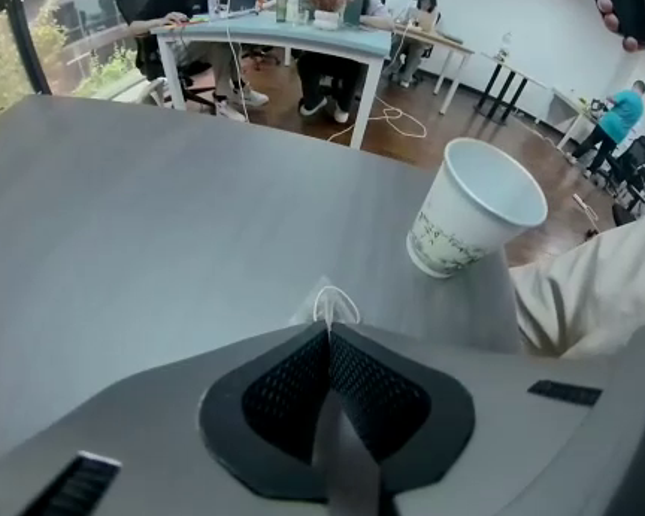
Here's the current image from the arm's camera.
lens-to-light blue desk at (293, 32) distance: 0.581 m
point (406, 108) depth (from camera): 1.880 m
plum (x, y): Not in this picture
